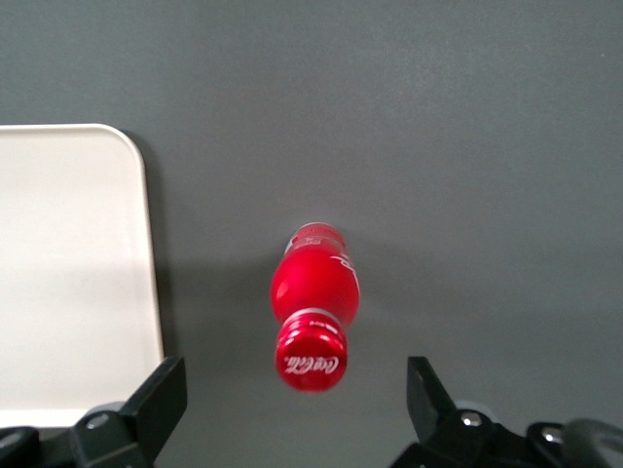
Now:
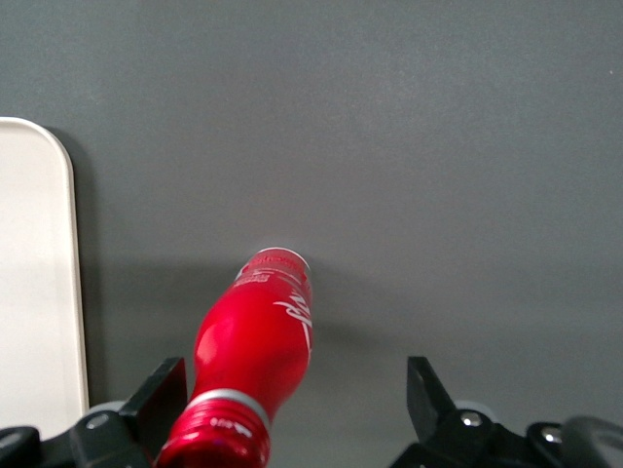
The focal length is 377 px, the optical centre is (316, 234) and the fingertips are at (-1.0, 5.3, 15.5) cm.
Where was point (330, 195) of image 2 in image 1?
[361, 175]
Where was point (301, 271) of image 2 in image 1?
[342, 239]
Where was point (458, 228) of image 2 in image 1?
[472, 199]
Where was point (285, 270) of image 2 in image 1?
[332, 237]
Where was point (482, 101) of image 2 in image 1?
[489, 87]
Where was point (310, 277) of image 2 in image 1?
[347, 246]
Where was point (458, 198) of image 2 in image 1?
[471, 172]
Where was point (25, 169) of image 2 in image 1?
[106, 167]
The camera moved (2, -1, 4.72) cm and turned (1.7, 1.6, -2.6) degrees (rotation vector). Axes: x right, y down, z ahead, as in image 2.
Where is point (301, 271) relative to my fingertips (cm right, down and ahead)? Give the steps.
Match in image 1: (342, 239)
Lens distortion: small
Without the rotation = (342, 239) rotated by (-1.7, -1.6, 2.6) degrees = (331, 251)
Disparity in x = 331 - 301 = 30 px
Pixels from centre = 331 - 316 = 15 px
Depth = (focal length × move right - pixels from centre × move ahead) / disparity = (377 × 2 - 15 × 4.72) / 30 = (754 - 70.8) / 30 = 683.2 / 30 = 22.8 cm
Right of the camera = (x - centre x) × depth / focal length = (301 - 316) × 22.8 / 377 = -0.9 cm
Down from the camera = (y - centre y) × depth / focal length = (271 - 234) × 22.8 / 377 = 2.2 cm
Offset = (right, down, depth) - fingertips = (-0.9, 2.2, 22.8) - (-1.0, 5.3, 15.5) = (0.1, -3.1, 7.3) cm
Would closing now pinch that exact spot? no
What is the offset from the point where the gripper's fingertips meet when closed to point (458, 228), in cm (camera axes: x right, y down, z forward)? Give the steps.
Match in image 1: (472, 199)
Lens distortion: small
Without the rotation = (472, 199) rotated by (-1.7, -1.6, 2.6) degrees = (461, 217)
Disparity in y = 217 - 228 = -11 px
Pixels from centre = 217 - 234 = -17 px
Depth = (focal length × move down - pixels from centre × move ahead) / disparity = (377 × (-1) - (-17) × 4.72) / (-11) = (-377 - (-80.24)) / (-11) = -296.76 / (-11) = 27.0 cm
Right of the camera = (x - centre x) × depth / focal length = (458 - 316) × 27.0 / 377 = 10.2 cm
Down from the camera = (y - centre y) × depth / focal length = (228 - 234) × 27.0 / 377 = -0.4 cm
Offset = (right, down, depth) - fingertips = (10.2, -0.4, 27.0) - (-1.0, 5.3, 15.5) = (11.2, -5.7, 11.5) cm
Would closing now pinch that exact spot? no
